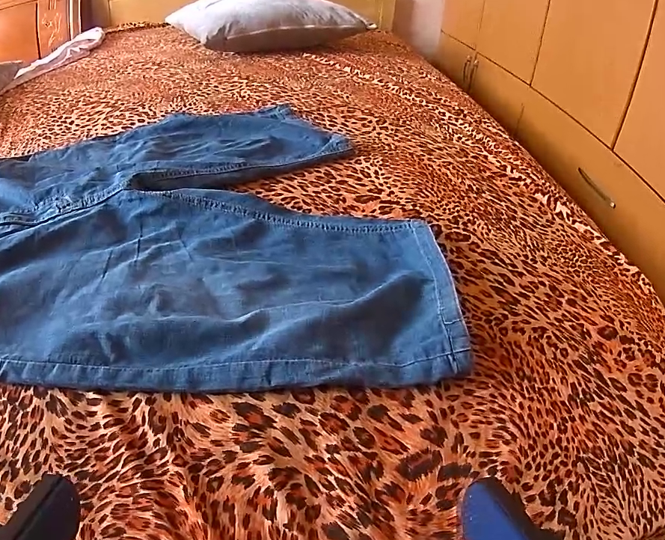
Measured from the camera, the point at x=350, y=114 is 79.7 cm away.
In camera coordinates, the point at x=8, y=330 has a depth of 31.7 cm.
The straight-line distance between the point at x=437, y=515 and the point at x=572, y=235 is 47.6 cm.
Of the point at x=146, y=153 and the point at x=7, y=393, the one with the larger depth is the point at x=146, y=153.
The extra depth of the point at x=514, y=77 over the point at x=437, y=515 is 98.3 cm.
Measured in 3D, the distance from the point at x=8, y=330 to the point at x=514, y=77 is 140.8 cm.
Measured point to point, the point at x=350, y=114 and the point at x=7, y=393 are 69.8 cm apart.
